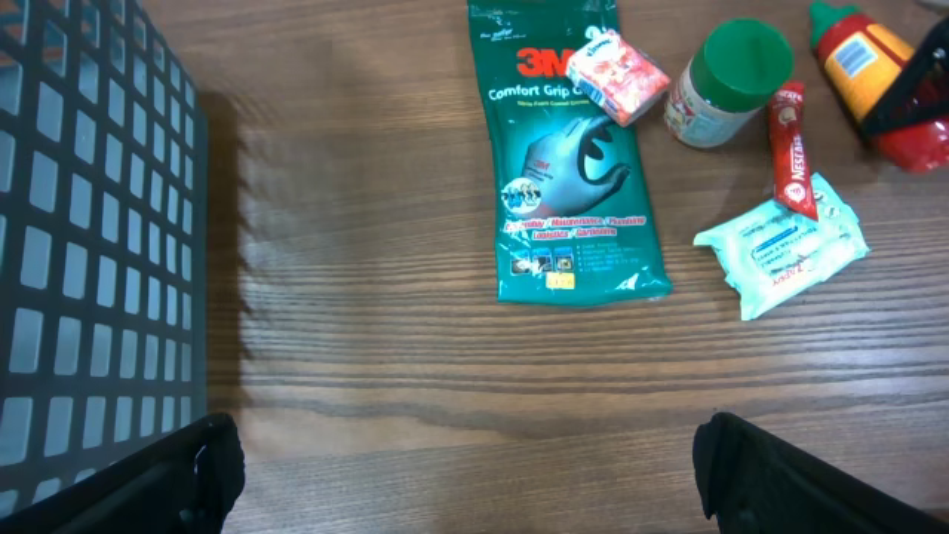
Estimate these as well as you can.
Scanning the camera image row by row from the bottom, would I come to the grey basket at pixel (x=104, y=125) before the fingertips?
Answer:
No.
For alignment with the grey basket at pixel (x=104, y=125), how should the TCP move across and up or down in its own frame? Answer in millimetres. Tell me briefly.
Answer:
Go 206 mm to the left and 27 mm up.
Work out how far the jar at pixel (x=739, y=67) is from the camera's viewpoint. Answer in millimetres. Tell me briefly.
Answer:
The jar at pixel (x=739, y=67) sits about 346 mm away.
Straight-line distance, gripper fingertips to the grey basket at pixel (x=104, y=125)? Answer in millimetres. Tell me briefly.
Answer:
Estimated at 289 mm.
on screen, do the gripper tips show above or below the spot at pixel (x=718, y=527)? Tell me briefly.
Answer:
In the picture, the gripper tips are above the spot at pixel (x=718, y=527).
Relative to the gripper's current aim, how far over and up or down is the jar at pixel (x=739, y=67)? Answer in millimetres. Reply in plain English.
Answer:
Needs 191 mm to the right and 50 mm up to point at the jar at pixel (x=739, y=67).
